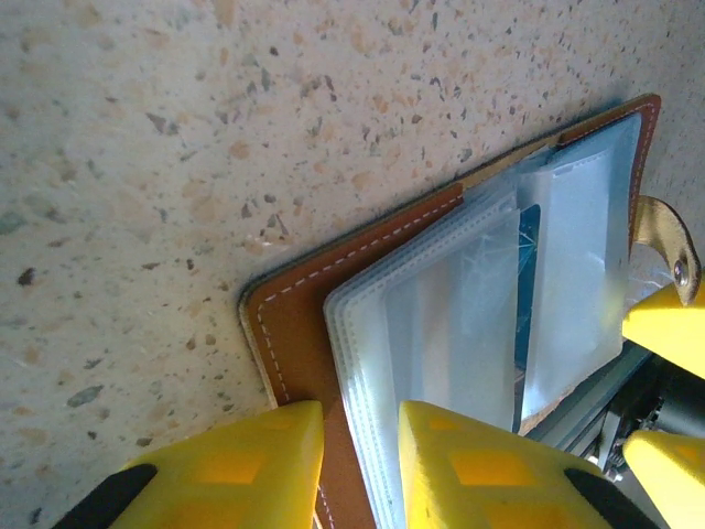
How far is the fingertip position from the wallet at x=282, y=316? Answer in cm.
That's about 3.3 cm.
